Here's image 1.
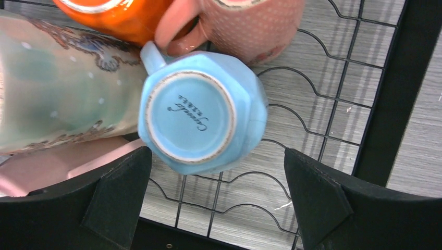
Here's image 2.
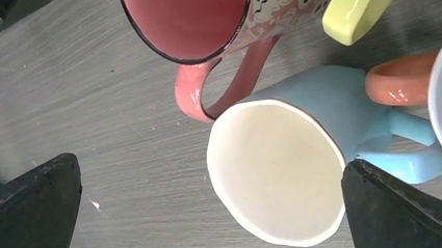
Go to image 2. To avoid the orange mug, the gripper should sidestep left.
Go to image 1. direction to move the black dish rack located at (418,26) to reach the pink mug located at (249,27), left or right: left
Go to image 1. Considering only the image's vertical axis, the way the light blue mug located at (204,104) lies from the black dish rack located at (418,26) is down.
